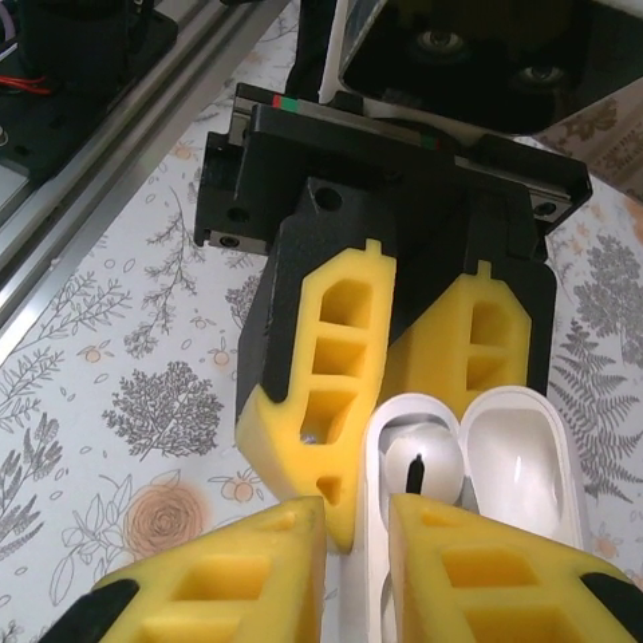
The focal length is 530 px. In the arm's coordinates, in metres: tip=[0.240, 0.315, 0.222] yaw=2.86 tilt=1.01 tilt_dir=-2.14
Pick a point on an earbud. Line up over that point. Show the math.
Earbud: at (423, 462)
Spot straight below the gripper: (348, 524)
Error right in the picture ≈ 0.010 m
Error up in the picture ≈ 0.010 m
Picture right, in the arm's axes = (cos(yaw), sin(yaw)) = (cos(2.86), sin(2.86)) = (-0.961, 0.278)
Picture up, in the arm's axes = (-sin(yaw), cos(yaw)) = (-0.278, -0.961)
Move = error right × picture right + error up × picture up = 0.010 × (-0.961, 0.278) + 0.010 × (-0.278, -0.961) = (-0.012, -0.007) m
Goal = tip + move = (0.240, 0.315) + (-0.012, -0.007) = (0.228, 0.308) m
Distance to move = √((-0.012)² + (-0.007)²) = 0.014 m
Lined up before the move (within 0.02 m)? 0.014 < 0.02, so yes
